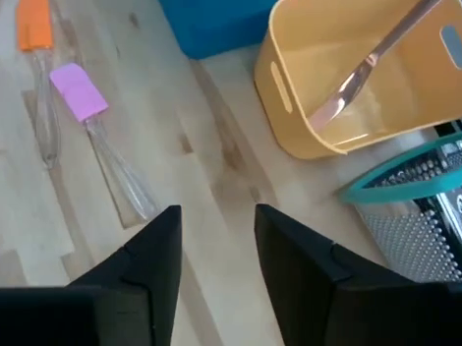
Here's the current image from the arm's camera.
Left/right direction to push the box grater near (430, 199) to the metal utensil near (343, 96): left.
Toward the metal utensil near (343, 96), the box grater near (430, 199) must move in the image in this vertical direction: up.
